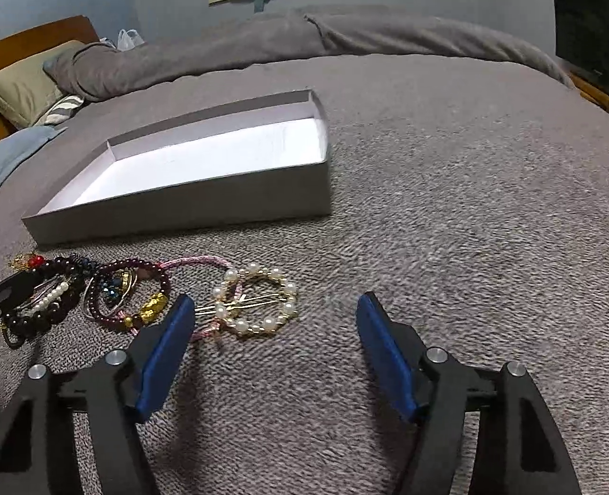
depth from camera for point (x=489, y=277)
Give it in centimeters. Answer in a sentence. Answer: I'd say 12.8 cm.
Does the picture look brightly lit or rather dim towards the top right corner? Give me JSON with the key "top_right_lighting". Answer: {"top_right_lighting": "dim"}
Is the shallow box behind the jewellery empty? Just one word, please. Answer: Yes
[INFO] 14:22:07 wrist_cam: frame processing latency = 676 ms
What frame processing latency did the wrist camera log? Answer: The wrist camera logged a frame processing latency of 676 ms.
From where the camera sits, does point (x=214, y=386) lie nearer than the box seen at (x=192, y=210)? True or false? Answer: true
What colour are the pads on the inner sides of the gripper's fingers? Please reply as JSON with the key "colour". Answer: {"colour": "blue"}
Camera distance of point (x=484, y=190)? Give it in centimeters. Answer in a sentence. Answer: I'd say 17.7 cm.
whether point (x=298, y=228) is farther from the viewer than point (x=91, y=181)
True or false? Answer: false
